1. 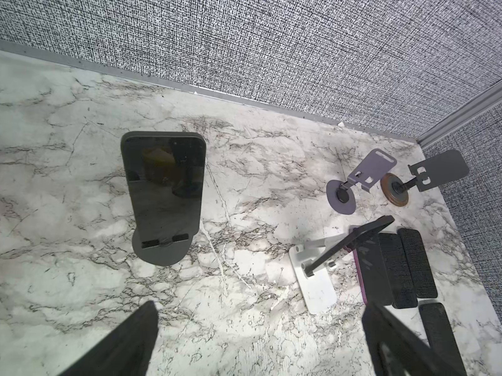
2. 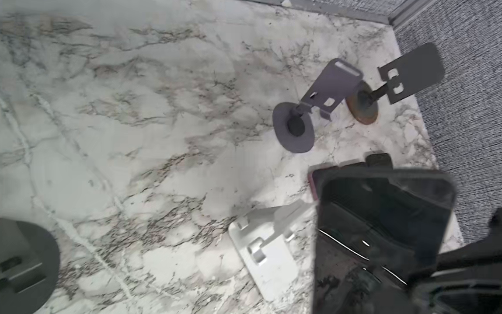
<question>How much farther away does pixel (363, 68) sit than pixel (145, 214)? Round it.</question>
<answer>29 cm</answer>
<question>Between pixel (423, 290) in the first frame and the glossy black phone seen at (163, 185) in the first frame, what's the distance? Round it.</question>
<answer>57 cm</answer>
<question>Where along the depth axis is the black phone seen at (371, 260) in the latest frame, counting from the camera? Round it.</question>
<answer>16 cm</answer>
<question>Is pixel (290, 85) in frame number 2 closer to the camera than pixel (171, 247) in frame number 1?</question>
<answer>no</answer>
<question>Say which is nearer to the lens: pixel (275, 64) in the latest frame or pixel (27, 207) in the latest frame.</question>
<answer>pixel (27, 207) in the latest frame</answer>
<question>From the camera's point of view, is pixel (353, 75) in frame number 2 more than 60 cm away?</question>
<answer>no</answer>
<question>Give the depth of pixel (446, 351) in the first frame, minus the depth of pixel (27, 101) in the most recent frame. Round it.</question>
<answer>8 cm</answer>
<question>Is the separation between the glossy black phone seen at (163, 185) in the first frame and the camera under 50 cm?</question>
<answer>yes</answer>
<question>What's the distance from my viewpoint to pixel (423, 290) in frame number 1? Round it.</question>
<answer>45 cm</answer>
